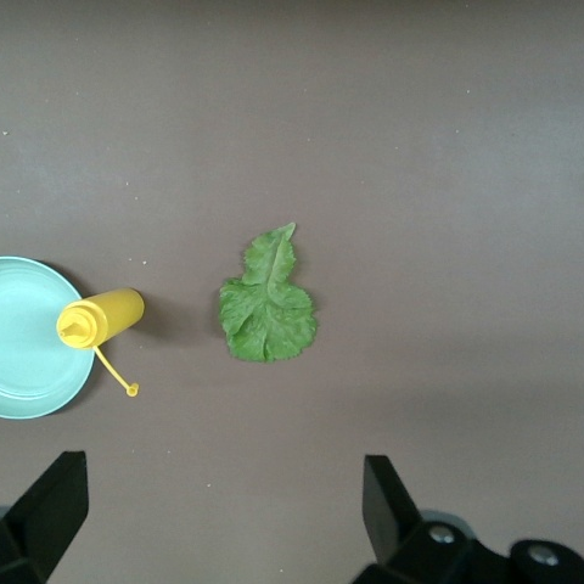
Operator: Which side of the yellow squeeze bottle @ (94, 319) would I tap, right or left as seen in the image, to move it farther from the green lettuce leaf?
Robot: Right.
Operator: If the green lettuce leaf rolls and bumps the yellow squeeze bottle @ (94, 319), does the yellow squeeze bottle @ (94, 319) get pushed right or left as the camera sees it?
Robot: Left.
